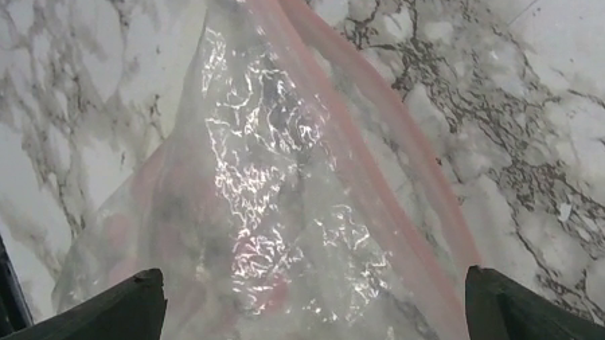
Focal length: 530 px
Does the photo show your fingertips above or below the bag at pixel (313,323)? above
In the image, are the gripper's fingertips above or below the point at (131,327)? above
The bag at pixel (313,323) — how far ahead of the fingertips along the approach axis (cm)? 7.1 cm
